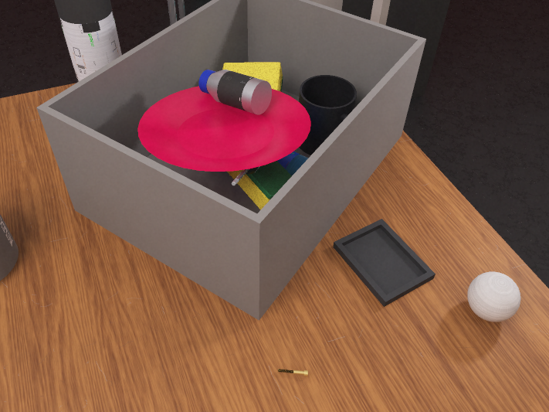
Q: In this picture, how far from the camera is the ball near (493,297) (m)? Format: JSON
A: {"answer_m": 0.578}
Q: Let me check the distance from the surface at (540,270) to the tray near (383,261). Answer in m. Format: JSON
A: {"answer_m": 1.172}
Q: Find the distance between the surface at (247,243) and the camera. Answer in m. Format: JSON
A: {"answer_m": 0.517}
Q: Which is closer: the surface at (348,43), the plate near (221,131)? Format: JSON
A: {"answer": "plate near (221,131)"}
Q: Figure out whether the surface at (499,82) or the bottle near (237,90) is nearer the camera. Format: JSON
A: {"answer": "bottle near (237,90)"}
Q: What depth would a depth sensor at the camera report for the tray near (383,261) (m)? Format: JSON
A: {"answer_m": 0.666}
